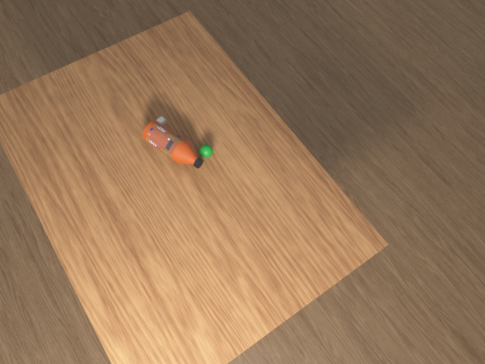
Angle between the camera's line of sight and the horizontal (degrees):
64°
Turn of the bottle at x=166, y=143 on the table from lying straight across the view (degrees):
36°
